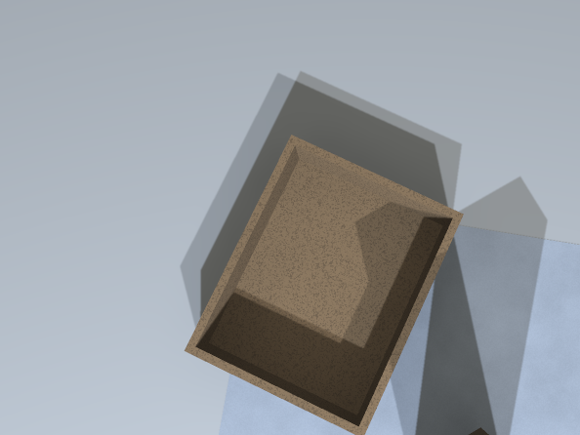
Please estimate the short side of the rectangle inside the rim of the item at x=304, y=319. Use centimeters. 9.9 centimetres
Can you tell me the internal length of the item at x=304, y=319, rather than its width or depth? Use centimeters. 12.6 centimetres
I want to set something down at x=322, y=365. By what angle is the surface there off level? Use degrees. 0 degrees
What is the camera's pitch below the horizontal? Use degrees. 82 degrees
